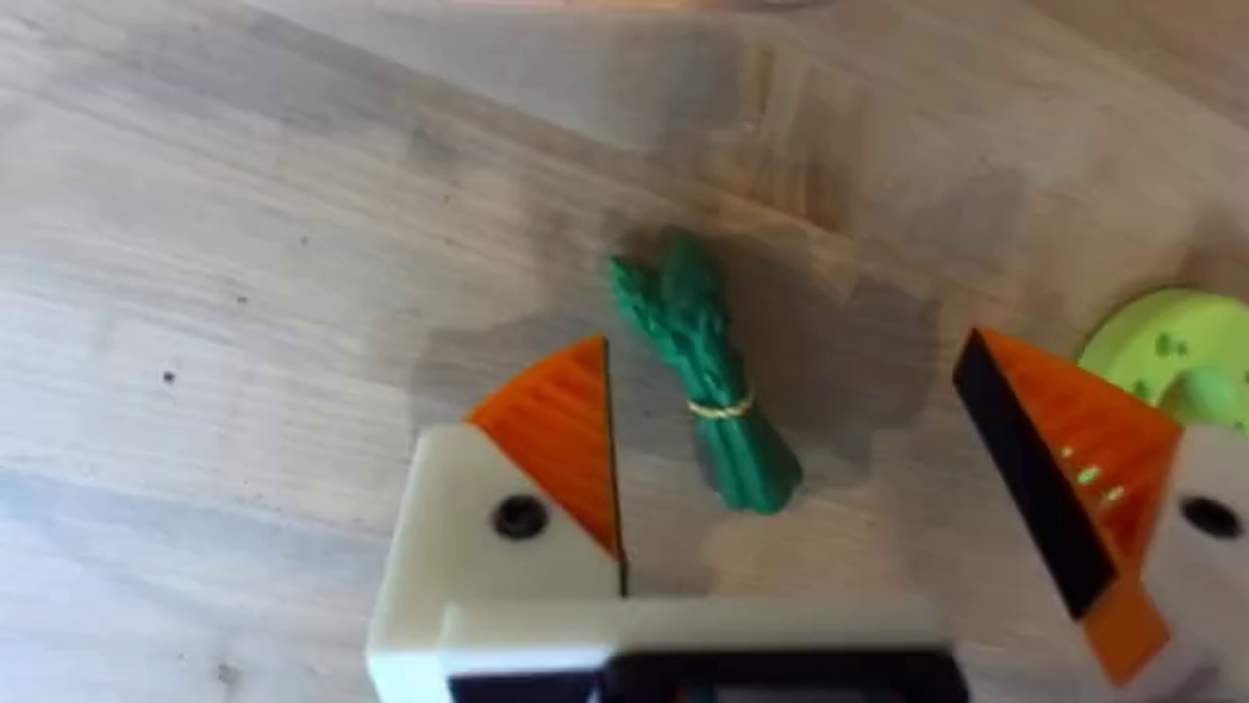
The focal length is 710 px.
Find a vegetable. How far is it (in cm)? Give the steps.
Location: (703, 372)
Edge pixels: (655, 262), (772, 513)
Size in pixels = √((772 - 655)² + (513 - 262)²) = 277 px
Real size ≈ 8.9 cm
Distance from the camera = focal length × real size / size in pixels = 710 × 8.9 / 277 = 22.8 cm
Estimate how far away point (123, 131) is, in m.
0.187
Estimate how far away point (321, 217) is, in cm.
20.2
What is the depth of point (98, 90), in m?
0.184
